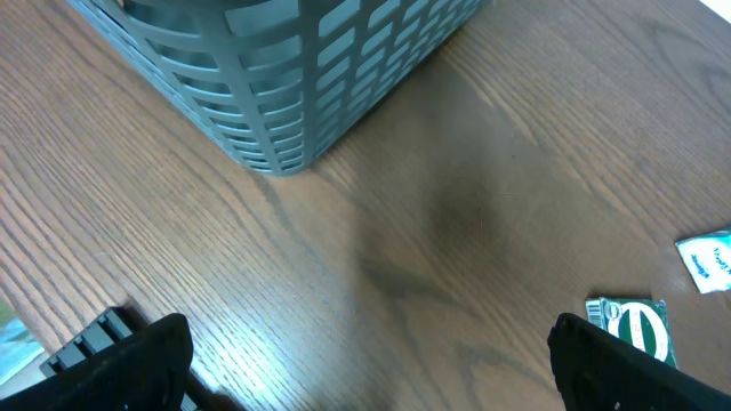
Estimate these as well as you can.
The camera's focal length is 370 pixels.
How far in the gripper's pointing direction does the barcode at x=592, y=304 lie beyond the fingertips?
around 19.5 centimetres
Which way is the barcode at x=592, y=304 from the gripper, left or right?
right
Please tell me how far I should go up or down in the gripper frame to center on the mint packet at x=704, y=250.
down by 12.3 centimetres
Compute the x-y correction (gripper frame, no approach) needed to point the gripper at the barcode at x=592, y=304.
right by 20.6 centimetres, down by 15.8 centimetres
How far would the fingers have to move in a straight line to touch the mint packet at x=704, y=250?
around 41.9 centimetres
